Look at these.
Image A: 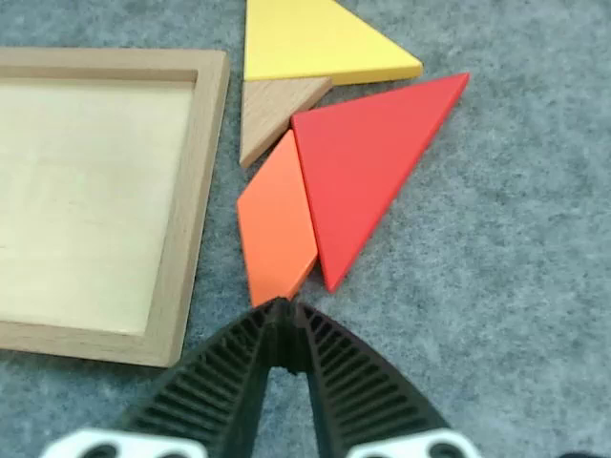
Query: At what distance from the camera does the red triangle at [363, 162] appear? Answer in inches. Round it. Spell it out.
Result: six inches
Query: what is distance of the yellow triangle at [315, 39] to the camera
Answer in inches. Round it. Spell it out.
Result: seven inches
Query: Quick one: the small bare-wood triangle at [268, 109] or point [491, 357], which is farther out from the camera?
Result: the small bare-wood triangle at [268, 109]
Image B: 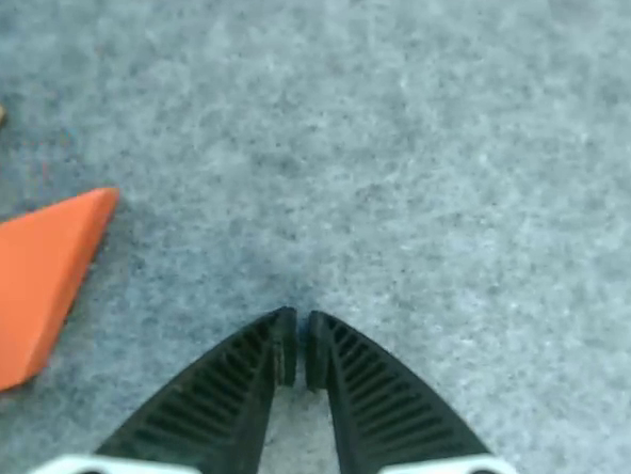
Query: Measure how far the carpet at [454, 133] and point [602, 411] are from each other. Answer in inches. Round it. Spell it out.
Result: three inches
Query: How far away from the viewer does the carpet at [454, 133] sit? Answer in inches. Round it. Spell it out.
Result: four inches
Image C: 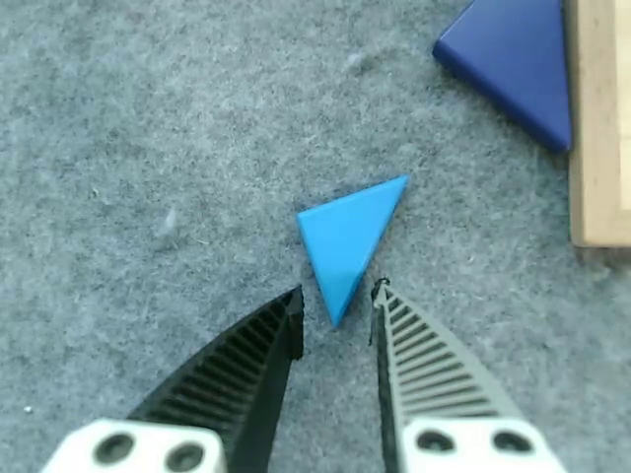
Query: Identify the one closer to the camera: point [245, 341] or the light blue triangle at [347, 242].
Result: point [245, 341]
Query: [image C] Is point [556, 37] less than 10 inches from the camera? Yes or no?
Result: yes
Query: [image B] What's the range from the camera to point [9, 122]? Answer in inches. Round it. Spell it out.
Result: four inches
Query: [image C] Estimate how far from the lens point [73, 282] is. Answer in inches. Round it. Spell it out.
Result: six inches
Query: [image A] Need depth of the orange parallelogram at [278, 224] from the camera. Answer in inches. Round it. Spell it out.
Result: six inches
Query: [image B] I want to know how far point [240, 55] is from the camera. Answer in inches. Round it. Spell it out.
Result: four inches
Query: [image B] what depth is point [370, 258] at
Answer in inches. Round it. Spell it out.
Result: five inches
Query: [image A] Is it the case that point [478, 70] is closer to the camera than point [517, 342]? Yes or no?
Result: no
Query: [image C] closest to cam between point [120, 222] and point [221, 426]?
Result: point [221, 426]
